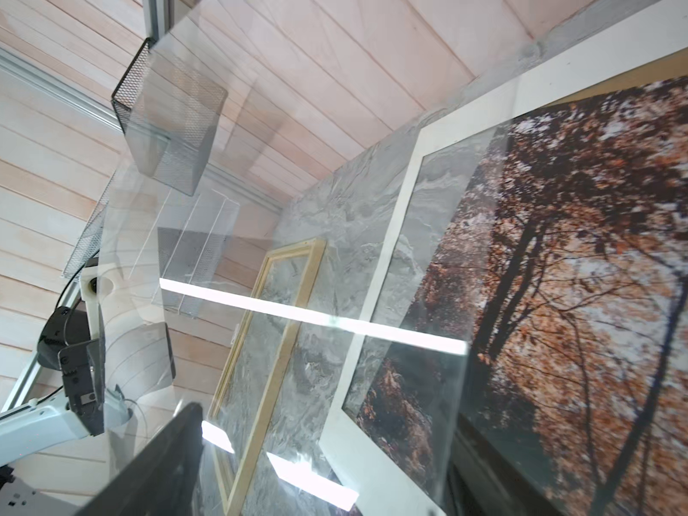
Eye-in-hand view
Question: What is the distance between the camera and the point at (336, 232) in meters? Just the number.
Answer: 0.473

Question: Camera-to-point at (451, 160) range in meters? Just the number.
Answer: 0.330

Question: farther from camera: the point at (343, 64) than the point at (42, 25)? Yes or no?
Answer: no

